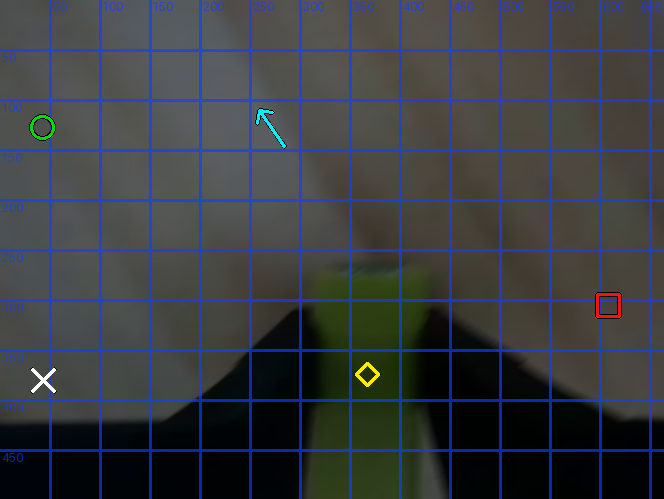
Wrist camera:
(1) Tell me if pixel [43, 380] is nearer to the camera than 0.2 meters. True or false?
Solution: true
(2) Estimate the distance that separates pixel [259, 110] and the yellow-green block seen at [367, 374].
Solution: 0.072 meters
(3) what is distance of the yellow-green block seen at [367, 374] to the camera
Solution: 0.093 meters
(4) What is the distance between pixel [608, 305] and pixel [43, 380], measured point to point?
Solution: 0.159 meters
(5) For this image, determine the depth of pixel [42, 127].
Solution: 0.123 meters
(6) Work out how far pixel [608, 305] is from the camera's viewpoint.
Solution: 0.113 meters
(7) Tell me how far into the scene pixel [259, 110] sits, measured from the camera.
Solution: 0.117 meters
